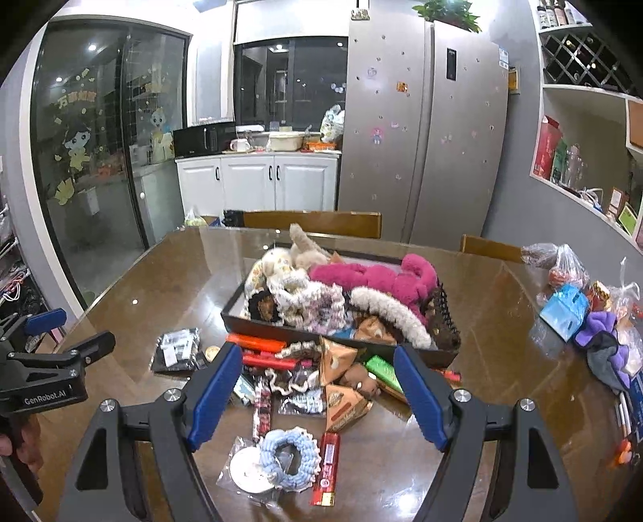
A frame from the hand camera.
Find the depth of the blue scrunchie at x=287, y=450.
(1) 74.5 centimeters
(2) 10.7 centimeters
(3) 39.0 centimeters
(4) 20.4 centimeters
4
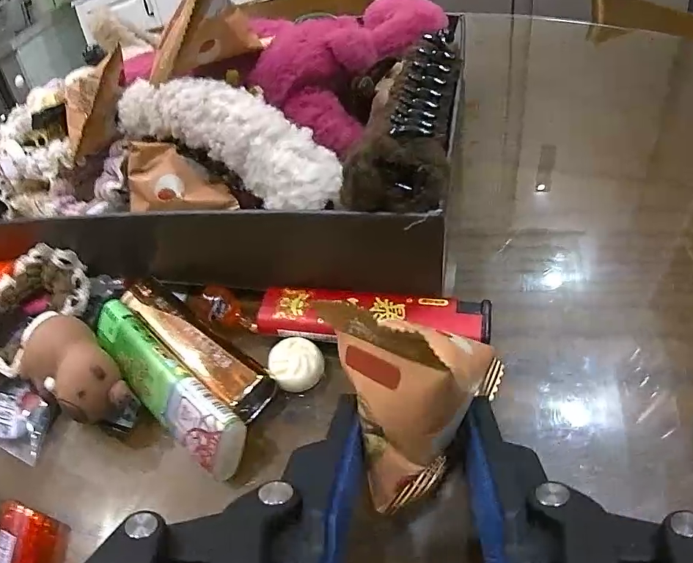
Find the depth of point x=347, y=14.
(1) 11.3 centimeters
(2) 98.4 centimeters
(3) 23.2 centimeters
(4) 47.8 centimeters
4
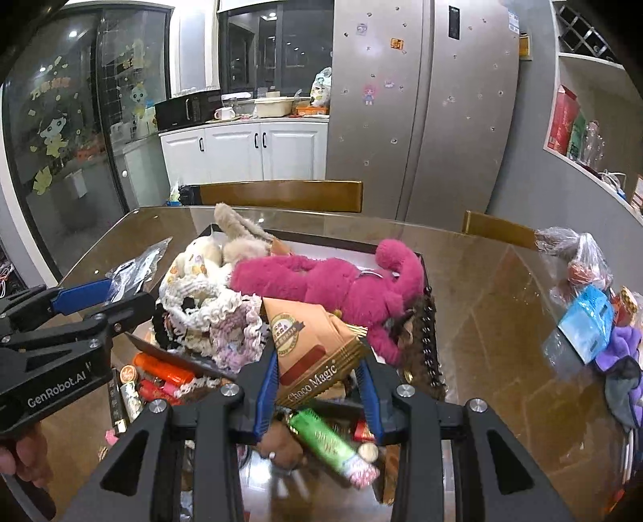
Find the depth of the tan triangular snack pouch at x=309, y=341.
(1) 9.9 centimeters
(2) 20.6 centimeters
1
